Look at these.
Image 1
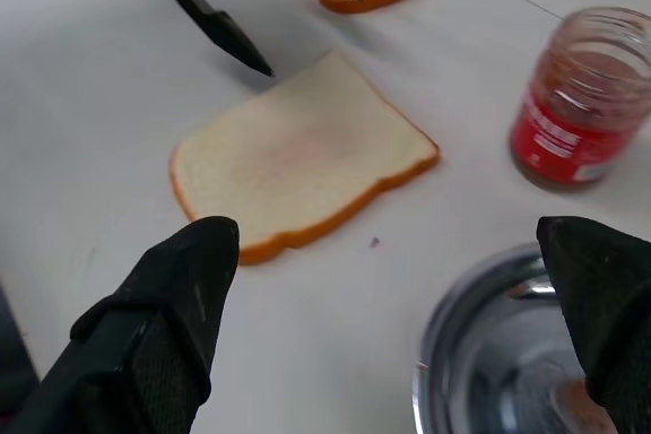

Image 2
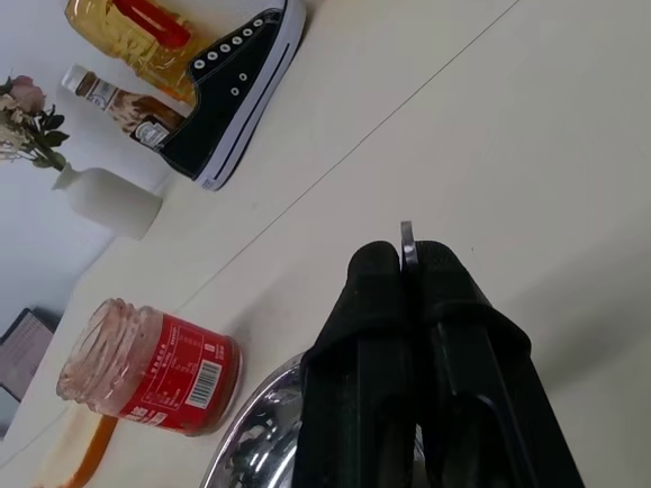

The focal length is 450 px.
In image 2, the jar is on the left.
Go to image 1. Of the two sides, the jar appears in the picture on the right.
